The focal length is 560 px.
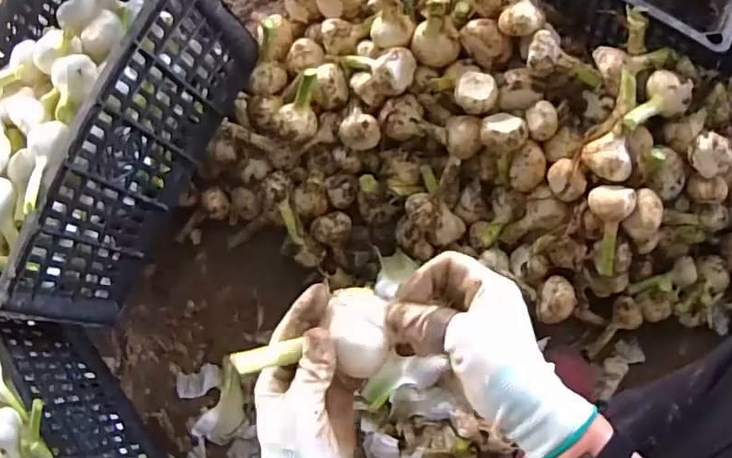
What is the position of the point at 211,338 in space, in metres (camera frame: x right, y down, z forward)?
(-0.228, 0.162, 0.800)

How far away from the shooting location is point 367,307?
375 mm

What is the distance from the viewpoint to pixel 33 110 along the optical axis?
0.571 metres

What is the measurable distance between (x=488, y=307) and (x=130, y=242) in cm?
48.7

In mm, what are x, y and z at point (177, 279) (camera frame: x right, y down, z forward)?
(-277, 75, 797)

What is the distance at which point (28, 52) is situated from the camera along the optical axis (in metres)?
0.585

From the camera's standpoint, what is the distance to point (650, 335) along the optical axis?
65.5 centimetres

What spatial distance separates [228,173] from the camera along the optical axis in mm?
777

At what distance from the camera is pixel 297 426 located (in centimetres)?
34.6

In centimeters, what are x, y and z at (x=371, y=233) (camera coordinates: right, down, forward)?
(0.7, 0.6, 74.8)

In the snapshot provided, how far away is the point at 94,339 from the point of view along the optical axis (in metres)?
0.789

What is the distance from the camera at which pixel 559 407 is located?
0.325 m

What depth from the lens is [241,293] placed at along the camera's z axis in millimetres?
806

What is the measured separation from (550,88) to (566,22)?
0.415 ft
